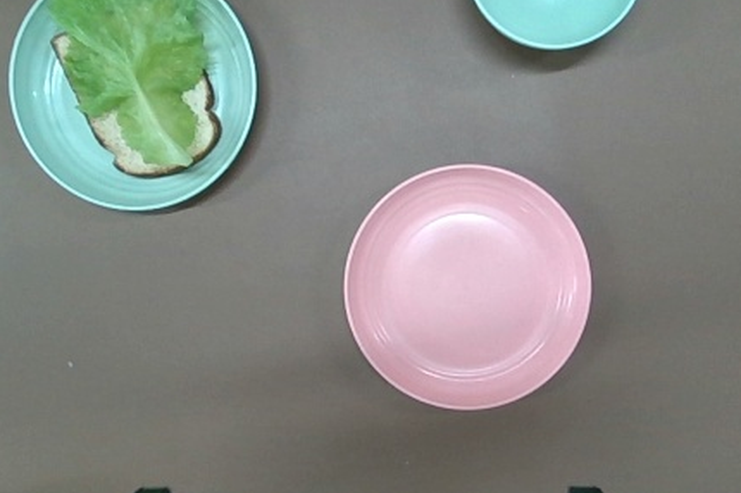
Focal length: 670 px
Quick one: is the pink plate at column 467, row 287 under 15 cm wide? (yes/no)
No.
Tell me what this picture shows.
Seen from above, a teal plate holds a slice of bread topped with lettuce, near an empty pink plate and a partly visible teal dish.
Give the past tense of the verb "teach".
Taught
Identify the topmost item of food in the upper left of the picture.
A lettuce leaf
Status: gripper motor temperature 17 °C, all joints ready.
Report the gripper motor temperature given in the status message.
The gripper motor temperature is 17 °C.
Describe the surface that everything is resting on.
A plain grey-brown surface
